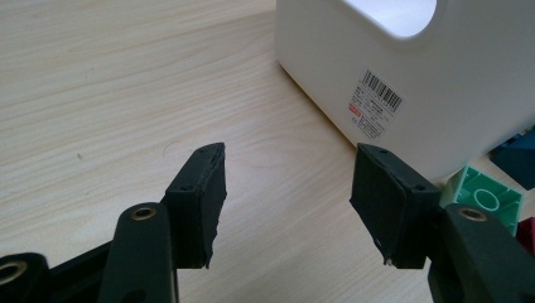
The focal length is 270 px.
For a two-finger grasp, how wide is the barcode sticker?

approx. 2.6 cm

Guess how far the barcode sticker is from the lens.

approx. 14.5 cm

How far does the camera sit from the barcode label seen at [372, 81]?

approx. 14.0 cm

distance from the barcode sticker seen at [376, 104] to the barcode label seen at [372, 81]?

approx. 1.3 cm

